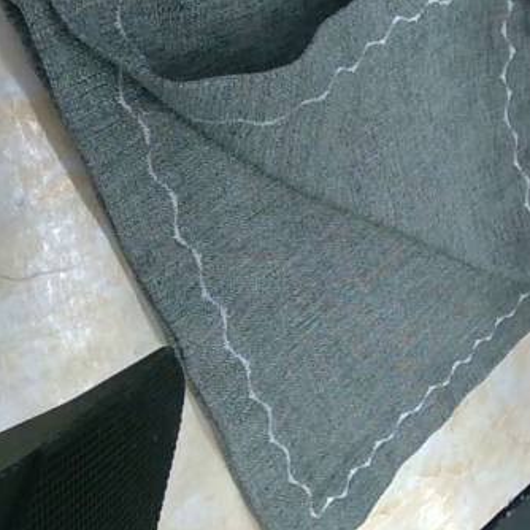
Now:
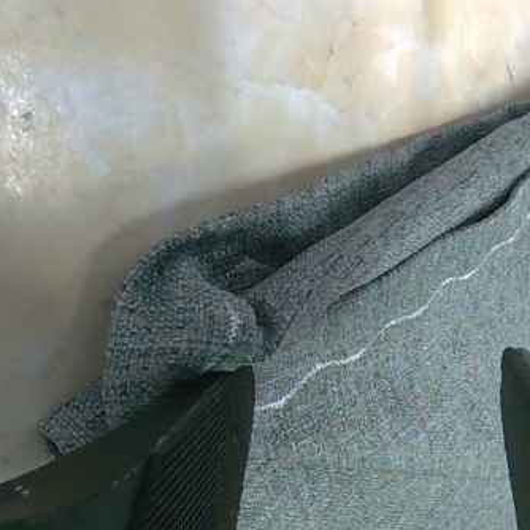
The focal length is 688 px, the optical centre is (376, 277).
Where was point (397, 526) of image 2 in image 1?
[326, 218]
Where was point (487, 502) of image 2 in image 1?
[422, 244]
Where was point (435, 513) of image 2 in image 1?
[365, 226]
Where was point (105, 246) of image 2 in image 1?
out of view
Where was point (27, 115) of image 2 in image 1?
out of view
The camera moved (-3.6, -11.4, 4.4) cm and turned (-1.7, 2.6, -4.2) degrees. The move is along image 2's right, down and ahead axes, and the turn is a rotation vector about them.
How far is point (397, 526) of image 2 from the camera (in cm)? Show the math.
Same point in image 1: (326, 218)
Lens distortion: small
With the camera's turn undone = (326, 218) rotated by (1.7, -2.6, 4.2) degrees = (300, 192)
Shift in y = 192 - 526 = -334 px
Pixels from centre = 192 - 277 = -85 px
Depth = (focal length * move down - pixels from centre * move ahead) / shift = (688 * (-11.4) - (-85) * 4.4) / (-334) = (-7843.2 - (-374)) / (-334) = -7469.2 / (-334) = 22.4 cm
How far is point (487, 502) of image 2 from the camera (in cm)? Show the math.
Same point in image 1: (422, 244)
Lens distortion: small
With the camera's turn undone = (422, 244) rotated by (1.7, -2.6, 4.2) degrees = (394, 226)
Shift in y = 226 - 502 = -276 px
Pixels from centre = 226 - 277 = -51 px
Depth = (focal length * move down - pixels from centre * move ahead) / shift = (688 * (-11.4) - (-51) * 4.4) / (-276) = (-7843.2 - (-224.4)) / (-276) = -7618.8 / (-276) = 27.6 cm
